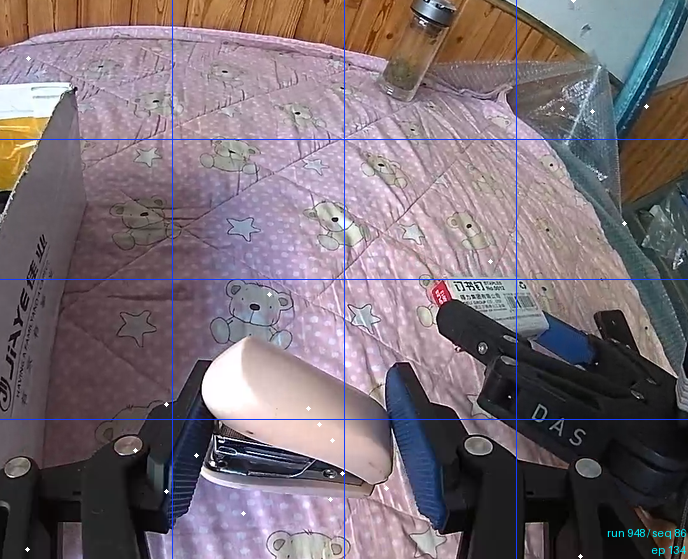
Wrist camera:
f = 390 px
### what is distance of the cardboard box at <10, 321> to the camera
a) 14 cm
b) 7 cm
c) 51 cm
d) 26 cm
a)

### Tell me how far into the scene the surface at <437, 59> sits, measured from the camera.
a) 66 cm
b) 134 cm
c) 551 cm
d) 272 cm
a)

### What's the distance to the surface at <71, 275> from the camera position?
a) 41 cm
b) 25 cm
b)

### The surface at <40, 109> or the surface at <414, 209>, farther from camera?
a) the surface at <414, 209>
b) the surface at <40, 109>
a)

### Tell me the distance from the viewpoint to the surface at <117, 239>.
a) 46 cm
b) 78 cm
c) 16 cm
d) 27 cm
d)

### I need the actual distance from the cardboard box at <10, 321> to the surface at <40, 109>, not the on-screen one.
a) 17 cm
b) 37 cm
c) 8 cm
a)

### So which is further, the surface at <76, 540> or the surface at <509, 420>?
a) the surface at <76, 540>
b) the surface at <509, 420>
a)

